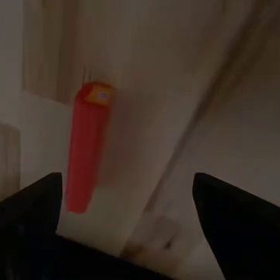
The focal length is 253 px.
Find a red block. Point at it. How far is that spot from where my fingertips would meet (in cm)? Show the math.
Where the fingertips would meet: at (130, 186), depth: about 11.0 cm
Red block: at (87, 148), depth: about 12.1 cm
Forward = object depth - fingertip depth = 12.1 - 11.0 = 1.1 cm
Right of the fingertips: about -1.9 cm
Down from the fingertips: about -1.6 cm
Total distance = sqrt(forward^2 + right^2 + down^2) = sqrt(1.1^2 + (-1.9)^2 + (-1.6)^2) = 2.7 cm
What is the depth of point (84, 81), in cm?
12.3
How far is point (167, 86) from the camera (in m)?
0.12
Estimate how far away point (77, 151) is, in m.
0.12
